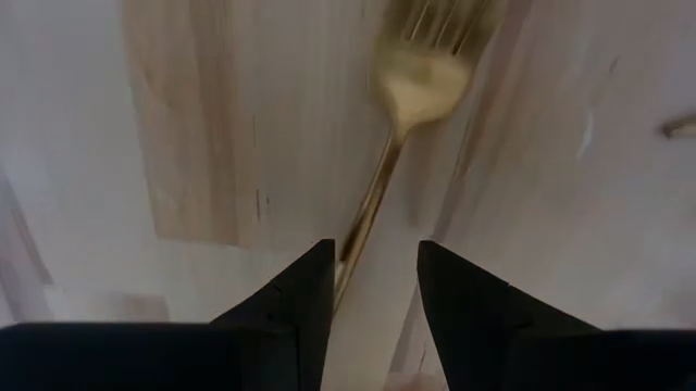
(1) Is the gold fork @ (419, 75) less than 200 mm away from where the picture was taken? (Y/N)
Solution: Y.
(2) Camera distance of pixel (60, 167)? In millimetres, please. Just the number.
Solution: 106
(3) Check if pixel (532, 365) is closer to camera than pixel (480, 58). (Y/N)
Solution: Y.
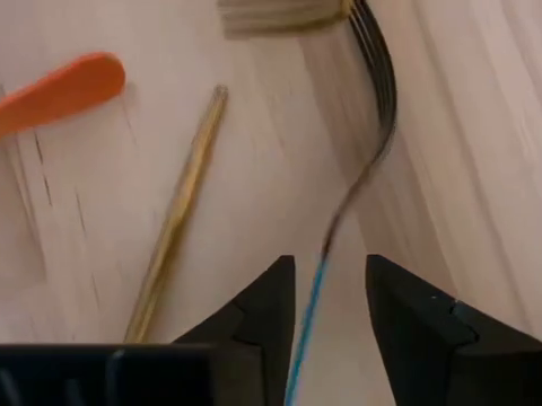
(4) Is the gold handle @ (174, 226) less than 90 mm away from where the picture was taken? (Y/N)
Solution: N.
(5) Camera distance of the thin blue-handled fork @ (337, 226)? In millimetres, please. Just the number.
Solution: 133
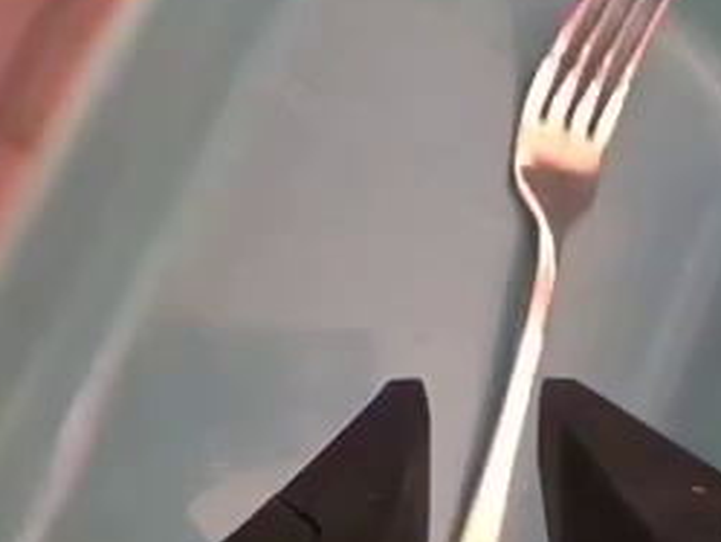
(6) Is the orange-handled fork @ (560, 189) less than 100 mm away from where the picture was taken? (Y/N)
Solution: N.
(7) Camera distance of pixel (441, 186)? In millimetres, please. Just the number.
Solution: 195
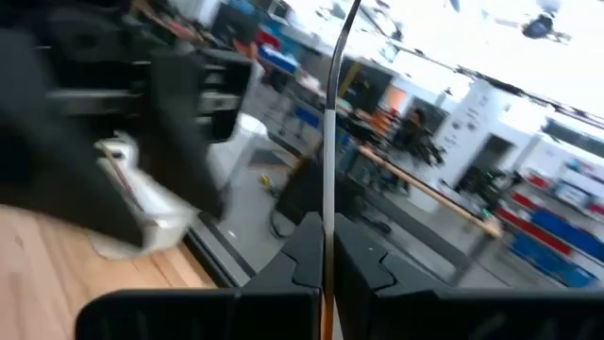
(8) Is pixel (540, 118) less than 2000 mm away from where the picture was taken? (Y/N)
Solution: N.
(9) Camera distance of pixel (461, 255)? In millimetres, please. Just the number.
Solution: 2268
